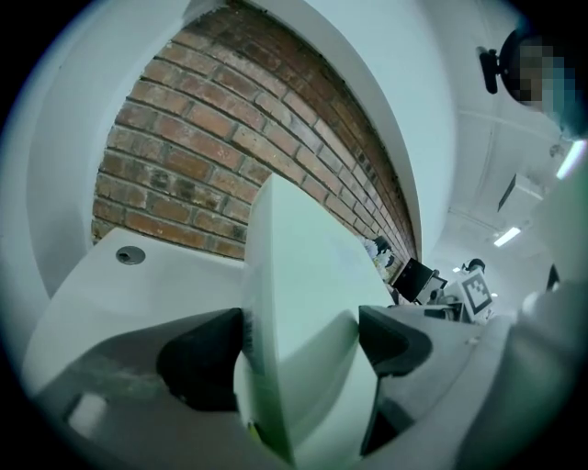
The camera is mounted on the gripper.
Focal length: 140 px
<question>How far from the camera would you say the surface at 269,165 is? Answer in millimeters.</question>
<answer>About 348 millimeters from the camera.</answer>
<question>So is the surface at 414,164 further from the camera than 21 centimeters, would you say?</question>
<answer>yes</answer>
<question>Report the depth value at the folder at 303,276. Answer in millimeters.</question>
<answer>That's 89 millimeters.</answer>
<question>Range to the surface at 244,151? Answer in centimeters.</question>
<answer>It's about 30.1 centimeters away.</answer>
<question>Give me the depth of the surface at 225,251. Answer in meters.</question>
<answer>About 0.388 meters.</answer>
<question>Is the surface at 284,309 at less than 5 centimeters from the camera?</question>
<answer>no</answer>
